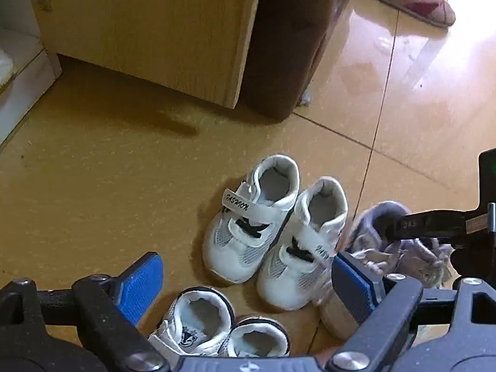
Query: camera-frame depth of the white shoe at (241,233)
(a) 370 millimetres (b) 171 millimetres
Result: (a)
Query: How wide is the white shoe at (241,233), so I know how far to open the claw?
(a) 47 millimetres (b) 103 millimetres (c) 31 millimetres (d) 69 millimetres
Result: (d)
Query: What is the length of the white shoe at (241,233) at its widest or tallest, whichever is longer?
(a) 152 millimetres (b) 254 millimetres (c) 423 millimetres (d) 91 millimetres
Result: (a)
